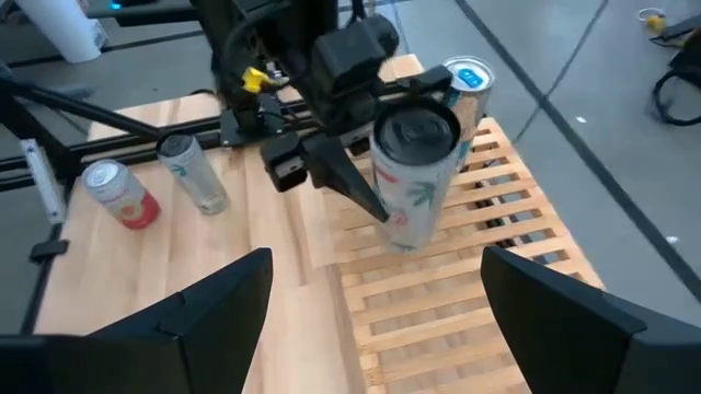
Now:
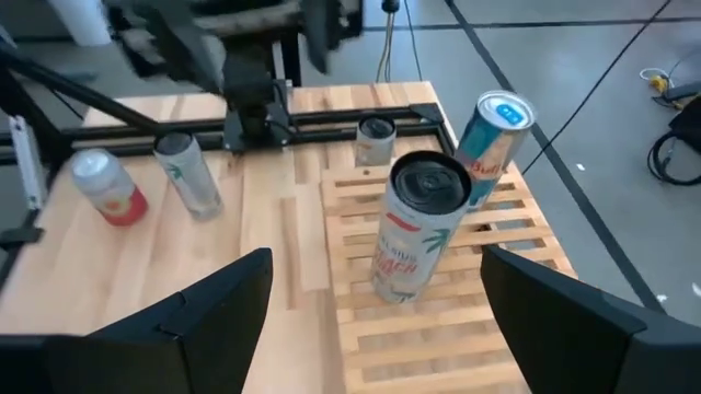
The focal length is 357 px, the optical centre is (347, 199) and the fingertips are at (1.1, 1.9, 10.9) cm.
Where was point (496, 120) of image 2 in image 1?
[458, 85]
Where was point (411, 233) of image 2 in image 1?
[395, 185]
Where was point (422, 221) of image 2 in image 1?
[403, 172]
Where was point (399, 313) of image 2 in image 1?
[402, 270]
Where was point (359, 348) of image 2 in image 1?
[366, 306]
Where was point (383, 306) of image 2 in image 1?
[387, 267]
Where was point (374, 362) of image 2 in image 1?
[381, 317]
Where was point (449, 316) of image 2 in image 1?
[448, 270]
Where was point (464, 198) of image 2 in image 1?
[451, 145]
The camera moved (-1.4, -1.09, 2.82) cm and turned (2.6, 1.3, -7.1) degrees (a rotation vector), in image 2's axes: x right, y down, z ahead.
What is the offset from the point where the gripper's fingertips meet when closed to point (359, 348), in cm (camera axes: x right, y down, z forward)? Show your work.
In image 1: (366, 306)
Lens distortion: small
Corrected for the turn = (366, 306) rotated by (-2.6, -1.3, 7.1) degrees = (344, 325)
Disparity in y = 325 - 348 = -23 px
Pixels from centre = 325 - 199 = 126 px
Depth = (focal length · move down - pixels from centre · move ahead) / disparity = (357 · (-1.09) - 126 · 2.82) / (-23) = (-389.13 - 355.32) / (-23) = -744.45 / (-23) = 32.4 cm
Right of the camera = (x - centre x) · depth / focal length = (359 - 347) · 32.4 / 357 = 1.1 cm
Down from the camera = (y - centre y) · depth / focal length = (348 - 199) · 32.4 / 357 = 13.5 cm
From the fingertips = (right, down, depth) - fingertips = (1.1, 13.5, 32.4) - (1.1, 1.9, 10.9) = (0.0, 11.6, 21.5) cm
Would closing now pinch that exact spot? no
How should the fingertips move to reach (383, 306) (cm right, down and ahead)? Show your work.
In image 1: (387, 267)
Lens distortion: small
Corrected for the turn = (387, 267) rotated by (-2.6, -1.3, 7.1) degrees = (369, 288)
Disparity in y = 288 - 306 = -18 px
Pixels from centre = 288 - 199 = 89 px
Depth = (focal length · move down - pixels from centre · move ahead) / disparity = (357 · (-1.09) - 89 · 2.82) / (-18) = (-389.13 - 250.98) / (-18) = -640.11 / (-18) = 35.6 cm
Right of the camera = (x - centre x) · depth / focal length = (383 - 347) · 35.6 / 357 = 3.6 cm
Down from the camera = (y - centre y) · depth / focal length = (306 - 199) · 35.6 / 357 = 10.7 cm
From the fingertips = (right, down, depth) - fingertips = (3.6, 10.7, 35.6) - (1.1, 1.9, 10.9) = (2.5, 8.8, 24.7) cm
Would closing now pinch that exact spot? no
